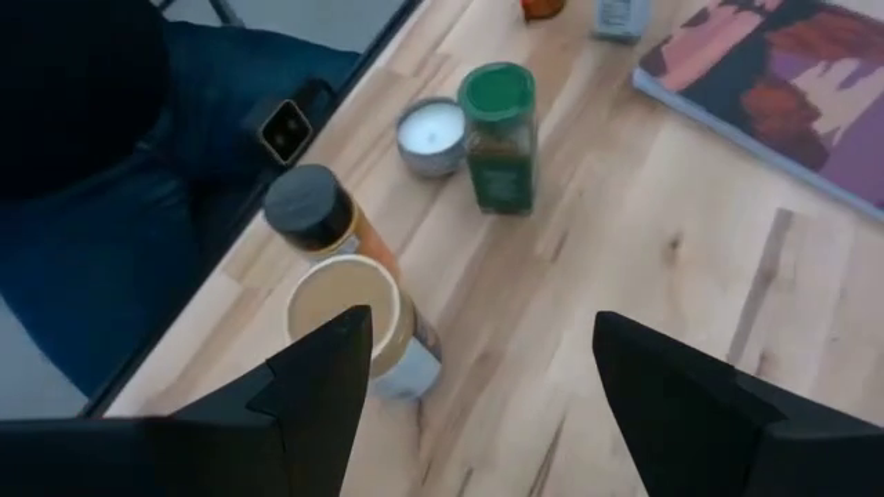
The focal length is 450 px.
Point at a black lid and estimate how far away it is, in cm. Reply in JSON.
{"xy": [308, 205], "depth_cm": 23.8}
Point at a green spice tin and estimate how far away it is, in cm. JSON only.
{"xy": [495, 94], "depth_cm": 25.2}
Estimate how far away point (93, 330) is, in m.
0.611
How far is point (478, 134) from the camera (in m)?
0.263
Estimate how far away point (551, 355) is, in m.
0.288
